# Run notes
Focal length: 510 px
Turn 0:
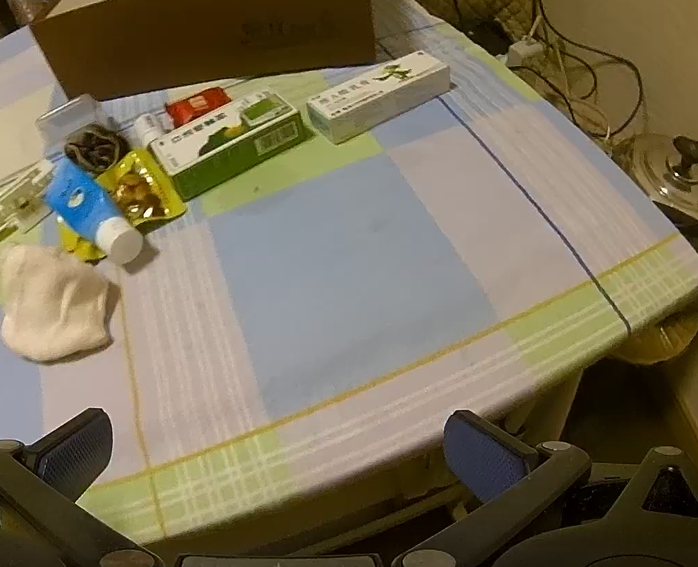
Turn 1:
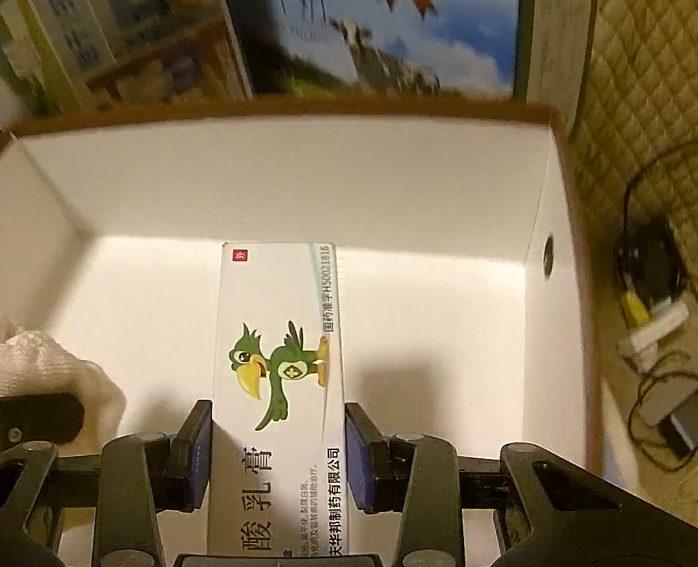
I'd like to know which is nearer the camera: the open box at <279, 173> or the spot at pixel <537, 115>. the spot at pixel <537, 115>
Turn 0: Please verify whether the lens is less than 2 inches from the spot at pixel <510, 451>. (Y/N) N
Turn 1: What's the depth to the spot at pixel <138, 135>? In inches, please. approximately 11.0 inches
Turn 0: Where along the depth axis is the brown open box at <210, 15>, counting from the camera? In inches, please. approximately 16.6 inches
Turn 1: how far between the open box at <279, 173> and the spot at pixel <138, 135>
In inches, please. approximately 3.5 inches
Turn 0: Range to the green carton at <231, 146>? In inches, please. approximately 15.1 inches
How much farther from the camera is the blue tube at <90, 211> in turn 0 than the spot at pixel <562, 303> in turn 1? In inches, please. 6.1 inches
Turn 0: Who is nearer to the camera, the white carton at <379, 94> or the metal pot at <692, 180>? the white carton
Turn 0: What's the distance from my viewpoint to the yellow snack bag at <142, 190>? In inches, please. approximately 15.1 inches
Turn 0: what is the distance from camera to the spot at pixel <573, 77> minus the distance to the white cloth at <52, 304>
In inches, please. approximately 25.7 inches
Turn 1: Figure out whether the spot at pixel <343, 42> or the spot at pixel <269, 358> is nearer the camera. the spot at pixel <269, 358>
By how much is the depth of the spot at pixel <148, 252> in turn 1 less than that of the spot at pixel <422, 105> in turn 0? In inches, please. 3.1 inches
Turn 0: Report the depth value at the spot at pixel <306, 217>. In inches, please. approximately 14.5 inches
